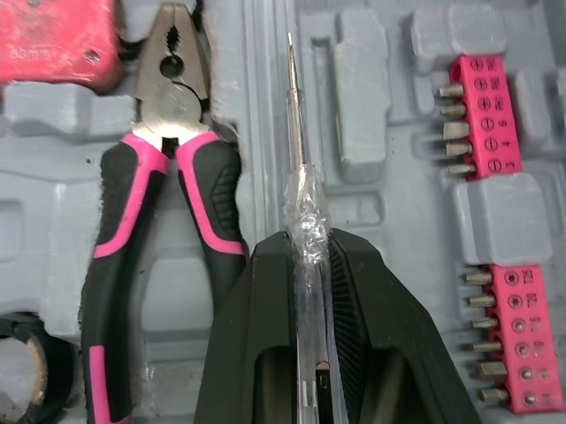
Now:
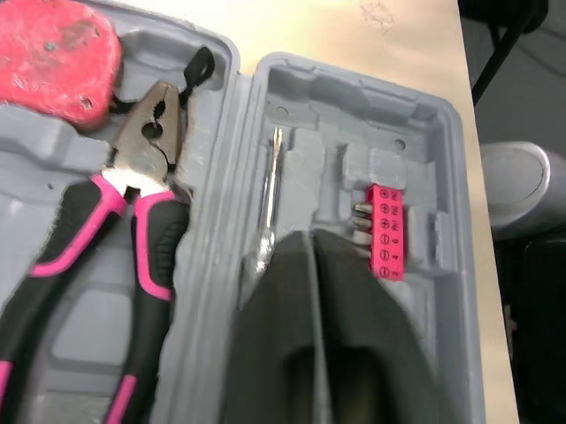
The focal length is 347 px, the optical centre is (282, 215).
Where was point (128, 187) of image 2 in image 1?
[164, 139]
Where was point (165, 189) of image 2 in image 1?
[205, 130]
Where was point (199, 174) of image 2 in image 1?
[238, 102]
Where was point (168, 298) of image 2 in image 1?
[240, 251]
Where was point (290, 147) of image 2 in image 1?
[339, 40]
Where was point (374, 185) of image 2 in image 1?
[461, 58]
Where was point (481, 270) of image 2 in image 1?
out of view
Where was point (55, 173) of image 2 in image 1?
[88, 145]
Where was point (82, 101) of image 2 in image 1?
[87, 54]
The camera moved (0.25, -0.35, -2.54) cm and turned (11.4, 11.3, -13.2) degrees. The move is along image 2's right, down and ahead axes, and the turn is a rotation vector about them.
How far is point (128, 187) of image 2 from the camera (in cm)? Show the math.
Same point in image 1: (164, 139)
Lens distortion: small
With the camera's turn undone = (164, 139) rotated by (-11.4, -11.3, 13.2) degrees = (101, 171)
Parallax in x = 101 - 128 = -27 px
Pixels from centre = 101 - 282 = -181 px
Depth = (focal length * move right - pixels from centre * move ahead) / parallax = (347 * 0.25 - (-181) * (-2.54)) / (-27) = (86.75 - 459.74) / (-27) = -372.99 / (-27) = 13.8 cm
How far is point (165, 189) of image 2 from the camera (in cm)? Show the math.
Same point in image 1: (205, 130)
Lens distortion: small
With the camera's turn undone = (205, 130) rotated by (-11.4, -11.3, 13.2) degrees = (148, 174)
Parallax in x = 148 - 165 = -17 px
Pixels from centre = 148 - 282 = -134 px
Depth = (focal length * move right - pixels from centre * move ahead) / parallax = (347 * 0.25 - (-134) * (-2.54)) / (-17) = (86.75 - 340.36) / (-17) = -253.61 / (-17) = 14.9 cm
